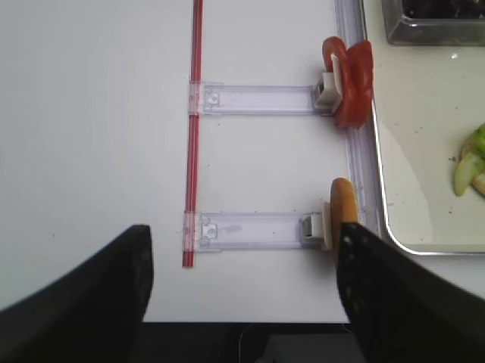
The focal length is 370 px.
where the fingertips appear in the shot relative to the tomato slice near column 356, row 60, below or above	below
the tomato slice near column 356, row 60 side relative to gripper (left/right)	right
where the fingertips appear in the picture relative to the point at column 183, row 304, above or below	above
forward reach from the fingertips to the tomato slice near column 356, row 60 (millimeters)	254
